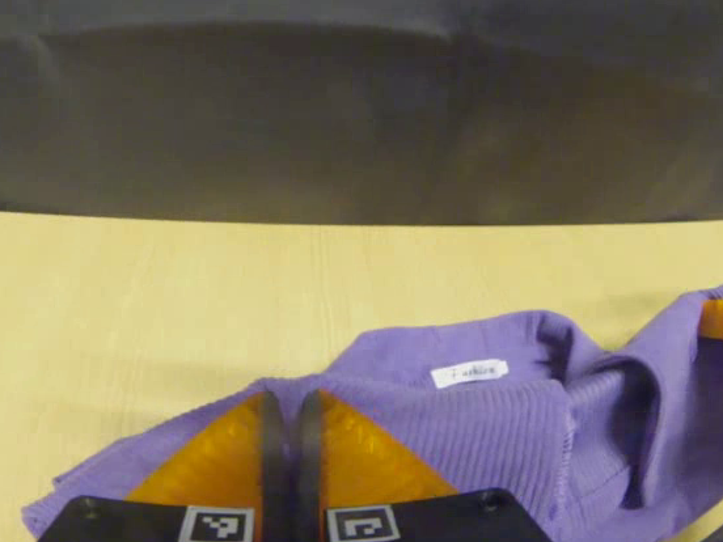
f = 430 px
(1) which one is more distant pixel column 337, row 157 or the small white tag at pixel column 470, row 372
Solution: It would be pixel column 337, row 157.
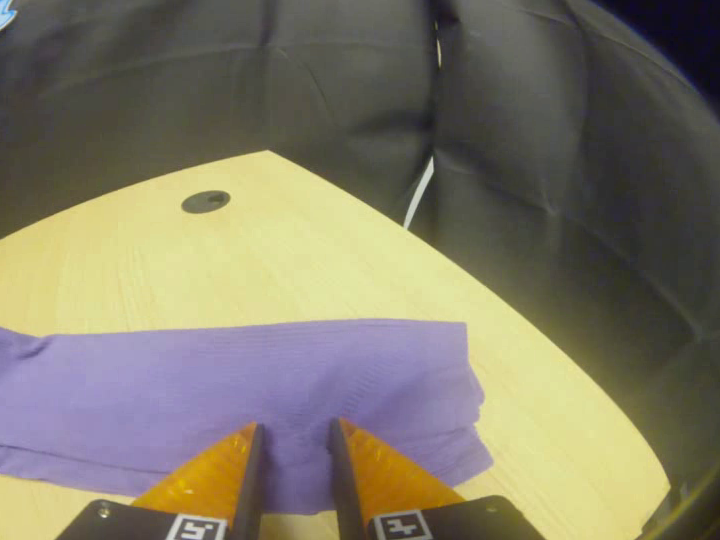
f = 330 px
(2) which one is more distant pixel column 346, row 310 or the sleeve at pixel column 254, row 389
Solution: It would be pixel column 346, row 310.
